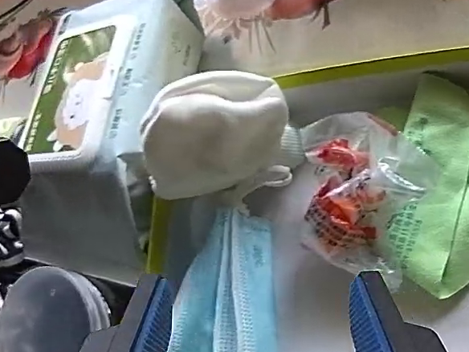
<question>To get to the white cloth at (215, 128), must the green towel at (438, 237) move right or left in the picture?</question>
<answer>left</answer>
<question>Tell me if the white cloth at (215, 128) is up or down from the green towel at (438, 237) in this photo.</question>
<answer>up</answer>
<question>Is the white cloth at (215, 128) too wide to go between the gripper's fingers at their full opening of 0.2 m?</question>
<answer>nope</answer>
